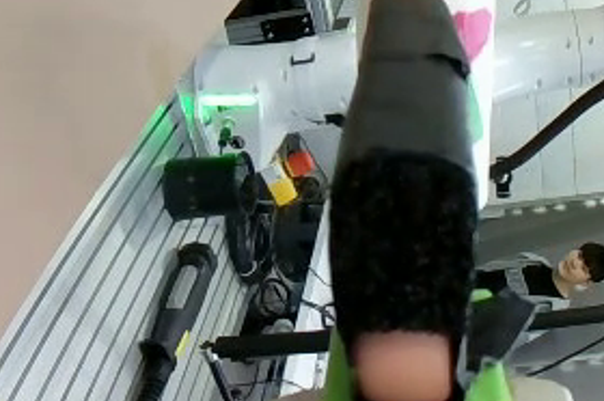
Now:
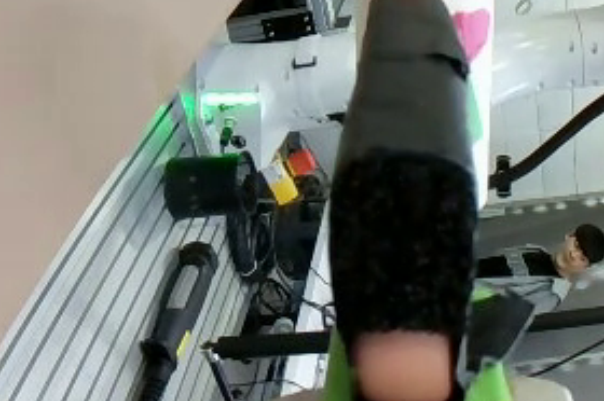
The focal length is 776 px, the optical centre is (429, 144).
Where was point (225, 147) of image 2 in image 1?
[224, 148]
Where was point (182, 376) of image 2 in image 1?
[181, 375]
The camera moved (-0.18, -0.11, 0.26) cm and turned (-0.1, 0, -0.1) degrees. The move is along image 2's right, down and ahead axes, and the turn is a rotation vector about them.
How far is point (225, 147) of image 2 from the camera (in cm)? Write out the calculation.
Match in image 1: (224, 148)
Lens distortion: small
Without the rotation = (224, 148) rotated by (0.1, 0, 0.1) degrees = (224, 146)
Shift in x = 224 - 225 = -1 px, too small to triangulate
Depth ≈ 105.6 cm
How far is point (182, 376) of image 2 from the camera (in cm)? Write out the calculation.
Match in image 1: (181, 375)
Lens distortion: too large to triangulate
Depth ≈ 89.7 cm
